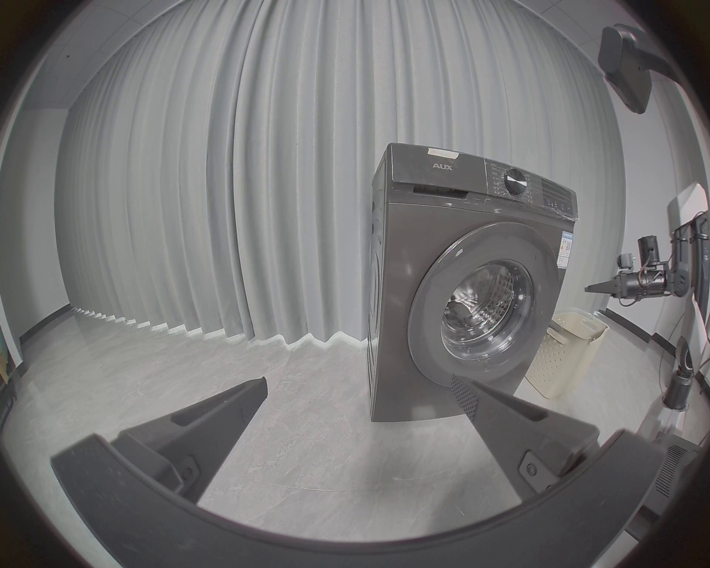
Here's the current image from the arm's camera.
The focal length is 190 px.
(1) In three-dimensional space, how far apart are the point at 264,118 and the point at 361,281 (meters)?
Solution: 0.941 m or so.
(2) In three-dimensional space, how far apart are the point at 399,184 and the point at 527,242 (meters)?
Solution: 0.366 m or so.
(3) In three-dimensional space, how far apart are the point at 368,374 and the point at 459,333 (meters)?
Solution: 0.468 m or so.
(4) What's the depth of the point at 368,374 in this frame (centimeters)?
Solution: Somewhere near 85.0 cm.
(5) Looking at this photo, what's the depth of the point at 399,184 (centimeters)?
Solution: 34.2 cm or so.
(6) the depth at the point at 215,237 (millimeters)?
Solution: The camera is 848 mm from the point at 215,237.
